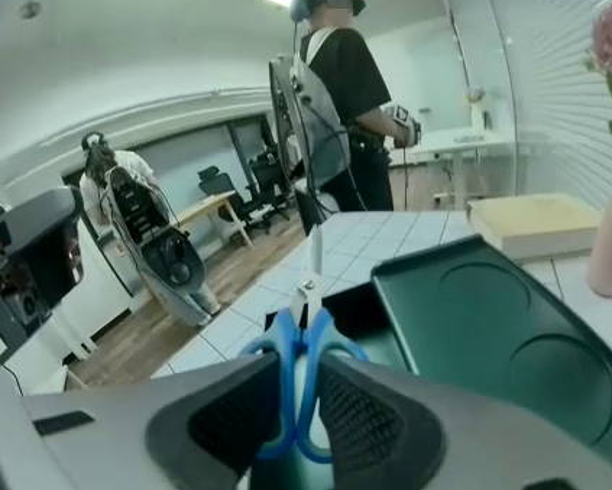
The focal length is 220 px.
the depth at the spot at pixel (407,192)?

2.81 m

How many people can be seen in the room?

Two people can be seen in the room.

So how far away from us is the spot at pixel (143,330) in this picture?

1.92 m

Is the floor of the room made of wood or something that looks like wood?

Yes, it looks like wood.

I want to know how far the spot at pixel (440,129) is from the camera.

3.29 m

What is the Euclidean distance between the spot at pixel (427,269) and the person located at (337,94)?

0.57 m

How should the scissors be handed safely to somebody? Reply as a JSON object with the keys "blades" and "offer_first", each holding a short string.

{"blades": "keep closed and pointed away from the person", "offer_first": "handles"}

